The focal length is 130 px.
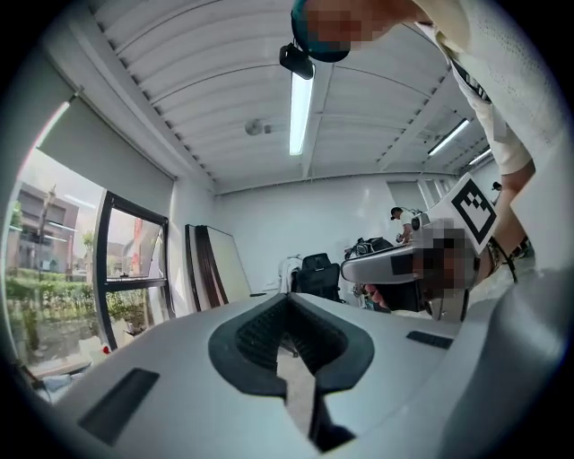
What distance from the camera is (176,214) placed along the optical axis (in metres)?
1.866

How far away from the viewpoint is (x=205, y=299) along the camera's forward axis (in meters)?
1.704

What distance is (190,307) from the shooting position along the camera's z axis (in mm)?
1518

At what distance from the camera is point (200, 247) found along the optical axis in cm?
200.2

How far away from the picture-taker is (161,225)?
1.635m

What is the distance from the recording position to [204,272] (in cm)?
187.0
